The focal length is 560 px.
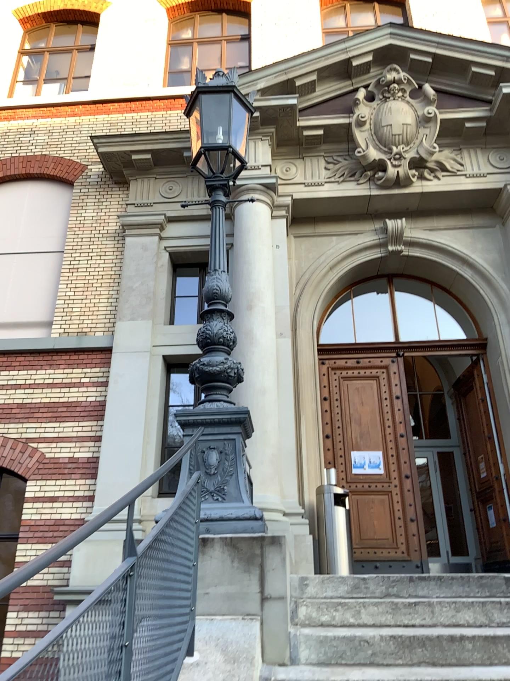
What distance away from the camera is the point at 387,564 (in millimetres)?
3549

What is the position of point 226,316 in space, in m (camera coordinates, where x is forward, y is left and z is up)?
(3.97, 0.20, 0.12)

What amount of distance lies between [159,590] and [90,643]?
2.19ft

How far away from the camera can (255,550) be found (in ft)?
9.82

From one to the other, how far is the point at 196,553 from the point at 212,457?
0.60m

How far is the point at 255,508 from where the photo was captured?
3.20 meters

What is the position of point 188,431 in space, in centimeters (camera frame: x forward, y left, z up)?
(353, 41, -61)

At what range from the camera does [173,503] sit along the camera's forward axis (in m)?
2.38

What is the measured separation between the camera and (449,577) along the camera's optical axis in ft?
10.9

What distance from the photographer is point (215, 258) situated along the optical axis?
4.22 m

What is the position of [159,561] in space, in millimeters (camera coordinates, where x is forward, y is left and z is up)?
(2158, 361, -870)

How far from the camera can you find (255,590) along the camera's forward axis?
285 cm

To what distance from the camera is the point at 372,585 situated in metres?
3.38

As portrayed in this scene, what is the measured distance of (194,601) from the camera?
2.42m
